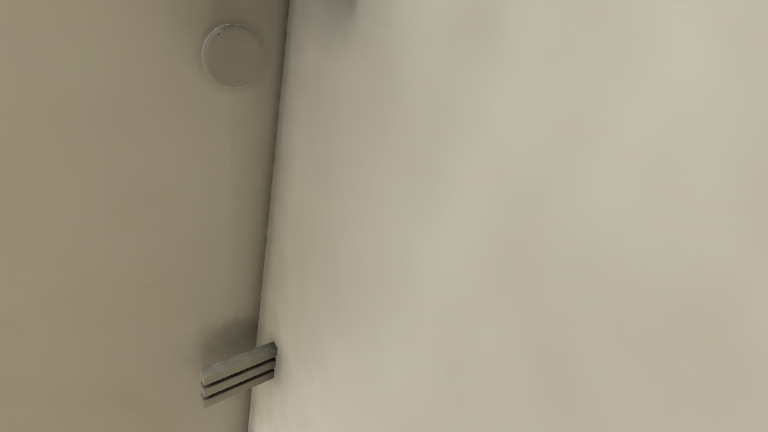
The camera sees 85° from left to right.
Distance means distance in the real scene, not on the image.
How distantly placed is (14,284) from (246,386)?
24.5 cm

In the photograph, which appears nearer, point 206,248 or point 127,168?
point 127,168

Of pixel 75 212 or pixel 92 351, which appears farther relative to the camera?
pixel 92 351

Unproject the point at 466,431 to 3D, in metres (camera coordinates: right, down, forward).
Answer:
(0.049, 0.129, 0.251)

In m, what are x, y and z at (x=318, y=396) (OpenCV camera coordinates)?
(-0.064, 0.175, 0.408)

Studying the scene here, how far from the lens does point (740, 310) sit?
137mm

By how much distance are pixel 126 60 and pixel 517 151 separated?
257mm

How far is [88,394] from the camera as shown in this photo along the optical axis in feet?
1.349

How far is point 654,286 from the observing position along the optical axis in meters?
0.156

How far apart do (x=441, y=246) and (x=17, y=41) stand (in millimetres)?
269

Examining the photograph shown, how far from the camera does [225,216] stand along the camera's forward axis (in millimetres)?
393

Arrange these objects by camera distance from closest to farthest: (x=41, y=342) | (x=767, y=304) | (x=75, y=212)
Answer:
(x=767, y=304)
(x=75, y=212)
(x=41, y=342)

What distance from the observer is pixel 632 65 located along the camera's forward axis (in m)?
0.149

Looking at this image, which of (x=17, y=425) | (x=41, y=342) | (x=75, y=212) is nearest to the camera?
(x=75, y=212)

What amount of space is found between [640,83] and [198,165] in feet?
1.038

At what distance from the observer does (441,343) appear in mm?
255

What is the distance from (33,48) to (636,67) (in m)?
0.314

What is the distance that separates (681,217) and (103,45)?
324 mm

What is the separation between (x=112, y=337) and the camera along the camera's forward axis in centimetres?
39.2

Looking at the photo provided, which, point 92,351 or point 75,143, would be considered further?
point 92,351

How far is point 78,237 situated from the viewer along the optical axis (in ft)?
1.057

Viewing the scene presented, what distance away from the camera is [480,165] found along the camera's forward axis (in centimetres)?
20.8

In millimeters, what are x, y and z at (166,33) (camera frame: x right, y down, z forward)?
(-146, -123, 283)
